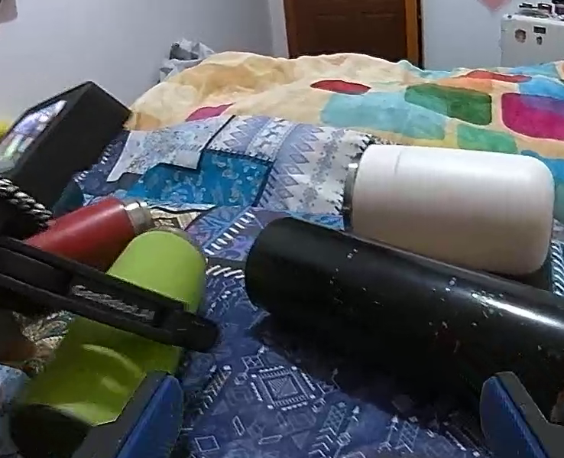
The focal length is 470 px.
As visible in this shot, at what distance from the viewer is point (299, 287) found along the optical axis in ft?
0.84

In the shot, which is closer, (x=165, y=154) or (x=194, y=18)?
(x=165, y=154)

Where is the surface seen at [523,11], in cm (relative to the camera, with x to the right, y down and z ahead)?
(91.8, -87.8, 154.4)

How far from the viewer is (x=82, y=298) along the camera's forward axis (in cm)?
17.7

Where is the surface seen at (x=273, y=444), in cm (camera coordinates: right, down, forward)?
(-0.6, 10.6, 21.6)

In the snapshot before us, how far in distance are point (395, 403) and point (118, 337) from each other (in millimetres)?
142

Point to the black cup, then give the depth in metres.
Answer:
(419, 319), 0.212 metres

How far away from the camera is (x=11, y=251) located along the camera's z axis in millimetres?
161

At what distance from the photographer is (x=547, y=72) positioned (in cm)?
92.1

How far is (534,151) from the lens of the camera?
60.8 centimetres

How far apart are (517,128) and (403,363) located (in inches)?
22.69

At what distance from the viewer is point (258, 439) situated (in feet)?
0.72

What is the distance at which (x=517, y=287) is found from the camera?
201 mm

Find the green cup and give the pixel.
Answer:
[121,335]

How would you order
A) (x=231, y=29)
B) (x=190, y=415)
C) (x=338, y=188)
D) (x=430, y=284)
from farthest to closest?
(x=231, y=29), (x=338, y=188), (x=190, y=415), (x=430, y=284)

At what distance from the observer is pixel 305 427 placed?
0.735 ft

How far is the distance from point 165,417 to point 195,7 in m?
2.39

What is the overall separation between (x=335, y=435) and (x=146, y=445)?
146 mm

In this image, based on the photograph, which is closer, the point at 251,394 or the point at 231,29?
the point at 251,394
